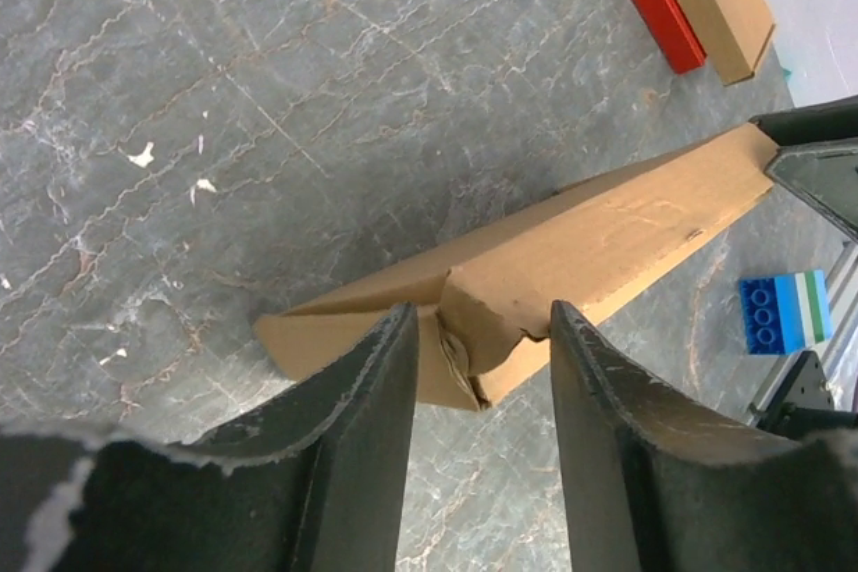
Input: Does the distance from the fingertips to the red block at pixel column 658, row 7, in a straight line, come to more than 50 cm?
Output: No.
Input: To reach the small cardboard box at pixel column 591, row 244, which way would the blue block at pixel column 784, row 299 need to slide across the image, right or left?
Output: Left.
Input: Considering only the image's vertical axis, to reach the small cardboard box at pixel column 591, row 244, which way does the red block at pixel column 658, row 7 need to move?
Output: Down.
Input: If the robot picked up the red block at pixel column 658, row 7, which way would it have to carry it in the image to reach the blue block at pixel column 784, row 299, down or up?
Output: Down.
